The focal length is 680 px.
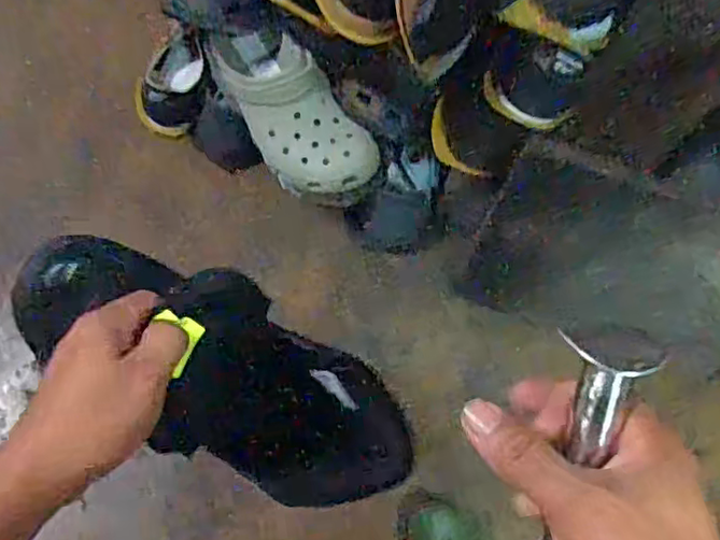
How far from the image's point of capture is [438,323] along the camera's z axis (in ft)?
2.703

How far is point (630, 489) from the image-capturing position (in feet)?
0.861

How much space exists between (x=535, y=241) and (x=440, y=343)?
171 millimetres

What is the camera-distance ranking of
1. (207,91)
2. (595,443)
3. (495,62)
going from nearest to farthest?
(595,443), (495,62), (207,91)

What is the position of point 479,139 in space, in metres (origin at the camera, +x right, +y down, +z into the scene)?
(0.123, -0.135, 0.715)

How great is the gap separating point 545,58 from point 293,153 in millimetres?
294

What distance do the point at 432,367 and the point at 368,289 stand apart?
121mm

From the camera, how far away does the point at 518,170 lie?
709 millimetres

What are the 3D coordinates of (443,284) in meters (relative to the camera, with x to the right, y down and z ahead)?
(0.099, 0.017, 0.820)

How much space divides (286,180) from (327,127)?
0.259 feet

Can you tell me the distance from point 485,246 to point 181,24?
1.520 feet

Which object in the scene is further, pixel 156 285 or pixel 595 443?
pixel 156 285

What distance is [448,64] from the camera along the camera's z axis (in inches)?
27.10

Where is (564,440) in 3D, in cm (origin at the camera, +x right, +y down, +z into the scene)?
(8.8, 7.4, 30.1)

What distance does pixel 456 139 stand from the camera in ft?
2.395

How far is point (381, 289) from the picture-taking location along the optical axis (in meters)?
0.842

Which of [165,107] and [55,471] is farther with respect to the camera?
[165,107]

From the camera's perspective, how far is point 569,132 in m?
0.671

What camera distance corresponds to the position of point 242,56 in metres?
0.842

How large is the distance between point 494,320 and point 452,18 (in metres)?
0.330

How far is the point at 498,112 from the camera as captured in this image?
68.1cm

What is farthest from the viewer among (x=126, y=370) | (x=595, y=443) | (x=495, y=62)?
(x=495, y=62)
